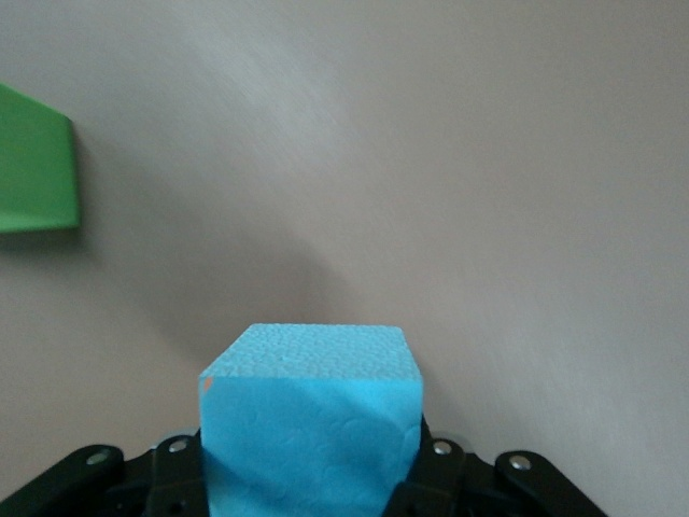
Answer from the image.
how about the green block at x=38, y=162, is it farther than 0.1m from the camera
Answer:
Yes.
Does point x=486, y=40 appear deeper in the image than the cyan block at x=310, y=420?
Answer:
Yes.
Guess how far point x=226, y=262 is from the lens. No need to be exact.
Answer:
Roughly 0.23m.
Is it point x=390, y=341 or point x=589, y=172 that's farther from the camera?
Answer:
Point x=589, y=172.
